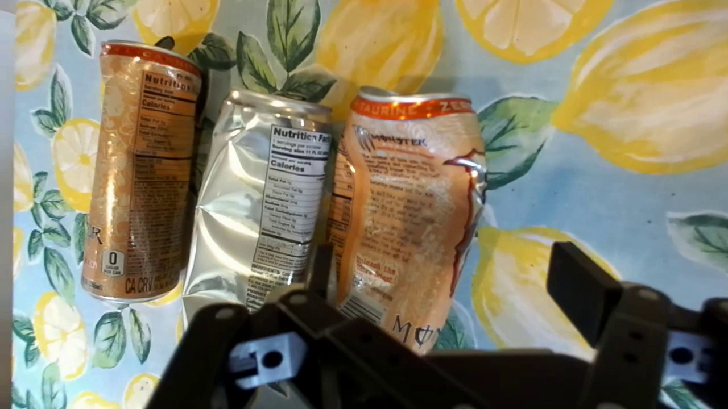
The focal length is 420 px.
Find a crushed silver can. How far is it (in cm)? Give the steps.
Location: (255, 193)
Edge pixels: (196, 203), (318, 223)
Apparent size = sqrt((318 - 196)^2 + (223 - 203)^2) = 124 px
Real size ≈ 6.5 cm
Distance from the camera = focal length * real size / apparent size = 420 * 6.5 / 124 = 22.0 cm
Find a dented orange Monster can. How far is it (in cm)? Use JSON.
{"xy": [409, 187], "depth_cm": 19.8}
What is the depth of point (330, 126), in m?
0.22
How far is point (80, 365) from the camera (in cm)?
36.2
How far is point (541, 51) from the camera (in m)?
0.20
